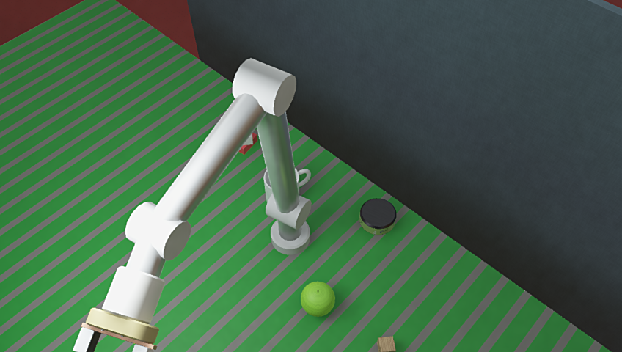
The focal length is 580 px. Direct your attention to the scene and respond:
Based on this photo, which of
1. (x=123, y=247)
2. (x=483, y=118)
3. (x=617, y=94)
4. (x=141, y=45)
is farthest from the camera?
(x=141, y=45)

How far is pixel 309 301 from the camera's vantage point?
1.195 metres

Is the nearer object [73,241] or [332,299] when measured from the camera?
[332,299]

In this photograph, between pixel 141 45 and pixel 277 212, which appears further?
pixel 141 45

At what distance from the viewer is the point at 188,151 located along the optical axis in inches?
59.36

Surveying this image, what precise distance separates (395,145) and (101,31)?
979 millimetres

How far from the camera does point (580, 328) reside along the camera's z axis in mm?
1755

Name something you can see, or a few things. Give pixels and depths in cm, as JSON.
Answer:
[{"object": "can", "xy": [378, 216], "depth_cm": 134.5}]

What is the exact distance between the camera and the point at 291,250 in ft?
4.284

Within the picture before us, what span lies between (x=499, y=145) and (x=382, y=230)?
0.429 metres

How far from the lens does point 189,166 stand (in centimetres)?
89.6

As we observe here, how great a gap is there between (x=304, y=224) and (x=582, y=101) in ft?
2.176

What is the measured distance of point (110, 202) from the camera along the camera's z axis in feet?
4.644

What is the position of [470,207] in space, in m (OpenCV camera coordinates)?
(0.485, 0.095, 1.771)

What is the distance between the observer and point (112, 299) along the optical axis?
2.806 feet

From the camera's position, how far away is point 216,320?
48.61 inches

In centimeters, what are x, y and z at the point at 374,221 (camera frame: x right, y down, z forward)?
(14.6, 10.5, 133.7)

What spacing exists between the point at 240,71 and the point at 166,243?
0.931 feet
